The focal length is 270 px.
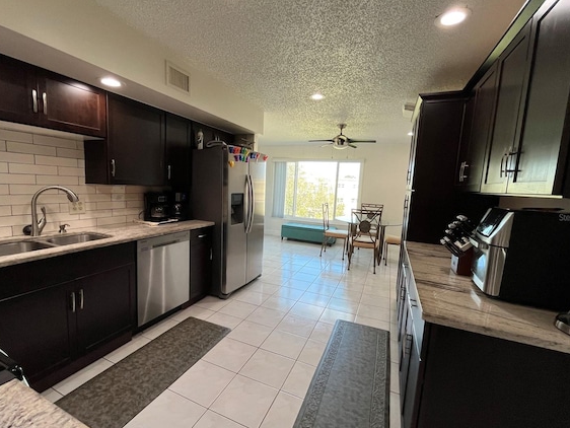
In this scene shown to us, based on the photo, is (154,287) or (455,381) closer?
(455,381)

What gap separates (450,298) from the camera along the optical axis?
4.18ft

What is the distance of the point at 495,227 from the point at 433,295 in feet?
1.43

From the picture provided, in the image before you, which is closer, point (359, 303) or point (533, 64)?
point (533, 64)

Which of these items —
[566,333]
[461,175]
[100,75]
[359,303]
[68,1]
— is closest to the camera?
[566,333]

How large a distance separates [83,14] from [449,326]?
257 centimetres

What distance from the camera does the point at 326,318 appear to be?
2.85 metres

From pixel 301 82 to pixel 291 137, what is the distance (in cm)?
312

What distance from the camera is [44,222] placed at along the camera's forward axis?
202 centimetres

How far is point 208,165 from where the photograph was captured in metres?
3.01

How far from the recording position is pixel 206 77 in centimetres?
263

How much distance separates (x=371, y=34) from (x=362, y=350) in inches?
96.5

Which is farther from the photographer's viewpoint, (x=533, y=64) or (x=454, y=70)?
(x=454, y=70)

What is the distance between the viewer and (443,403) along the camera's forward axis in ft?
3.67

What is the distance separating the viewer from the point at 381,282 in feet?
13.3

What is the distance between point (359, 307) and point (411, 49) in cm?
258

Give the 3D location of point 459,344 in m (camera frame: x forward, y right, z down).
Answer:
(1.09, 0.69, 0.52)

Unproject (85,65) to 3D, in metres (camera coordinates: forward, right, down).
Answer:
(1.68, -1.30, -0.96)

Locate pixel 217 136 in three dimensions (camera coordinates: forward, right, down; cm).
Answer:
(352, -91, -103)

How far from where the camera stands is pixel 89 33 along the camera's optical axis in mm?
1633

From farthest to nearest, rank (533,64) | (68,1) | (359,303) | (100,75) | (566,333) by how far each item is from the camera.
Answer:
(359,303) > (100,75) > (68,1) > (533,64) > (566,333)

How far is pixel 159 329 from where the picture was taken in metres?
2.44

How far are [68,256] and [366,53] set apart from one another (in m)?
2.61
